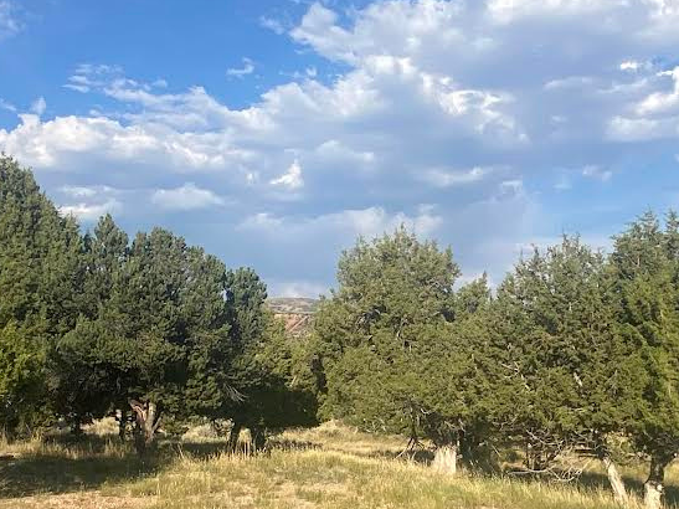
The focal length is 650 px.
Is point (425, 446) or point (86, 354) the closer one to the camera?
point (86, 354)

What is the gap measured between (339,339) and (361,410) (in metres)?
4.65

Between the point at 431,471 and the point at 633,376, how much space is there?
7783mm

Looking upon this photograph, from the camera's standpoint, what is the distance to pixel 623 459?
17201 mm

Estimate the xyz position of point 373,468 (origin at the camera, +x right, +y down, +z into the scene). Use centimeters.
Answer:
(103, 655, 1922)

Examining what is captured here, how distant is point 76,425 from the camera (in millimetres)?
22342

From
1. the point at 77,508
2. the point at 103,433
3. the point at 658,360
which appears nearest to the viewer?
the point at 77,508

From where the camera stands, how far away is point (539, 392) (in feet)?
57.8

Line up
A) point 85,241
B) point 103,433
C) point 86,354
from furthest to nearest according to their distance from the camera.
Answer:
1. point 103,433
2. point 85,241
3. point 86,354

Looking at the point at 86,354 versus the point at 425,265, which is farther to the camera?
the point at 425,265

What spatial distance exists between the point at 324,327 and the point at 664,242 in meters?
13.3

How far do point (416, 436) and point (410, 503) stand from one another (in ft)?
31.8

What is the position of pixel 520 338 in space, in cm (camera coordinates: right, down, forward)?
(535, 249, 1868)

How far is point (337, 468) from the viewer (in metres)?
18.7

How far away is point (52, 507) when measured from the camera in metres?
12.2

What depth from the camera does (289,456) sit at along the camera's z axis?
20.4 meters

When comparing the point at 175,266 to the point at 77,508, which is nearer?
the point at 77,508

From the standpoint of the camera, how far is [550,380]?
1754 cm

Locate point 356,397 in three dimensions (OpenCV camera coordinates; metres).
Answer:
(0.64, 5.14, 22.75)

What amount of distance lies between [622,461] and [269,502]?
10.2m

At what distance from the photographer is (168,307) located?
775 inches

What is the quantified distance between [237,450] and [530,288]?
11.1 meters

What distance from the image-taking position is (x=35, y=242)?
2727 centimetres
